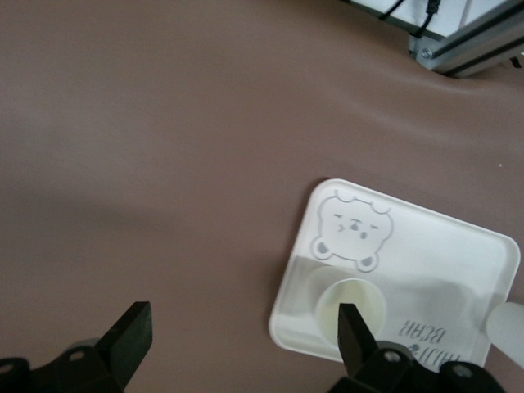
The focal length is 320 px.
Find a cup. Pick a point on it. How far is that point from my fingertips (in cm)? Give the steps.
Where the fingertips would meet: pixel (244, 320), depth ≈ 16.4 cm
Cup: pixel (333, 286), depth ≈ 31.6 cm
Forward = object depth - fingertip depth = 31.6 - 16.4 = 15.2 cm
Right of the fingertips ≈ 7.9 cm
Down from the fingertips ≈ 2.4 cm
Straight-line distance = √(forward² + right² + down²) = √(15.2² + 7.9² + 2.4²) = 17.3 cm
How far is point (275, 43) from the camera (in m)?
0.374
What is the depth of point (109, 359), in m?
0.113
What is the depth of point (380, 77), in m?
0.394
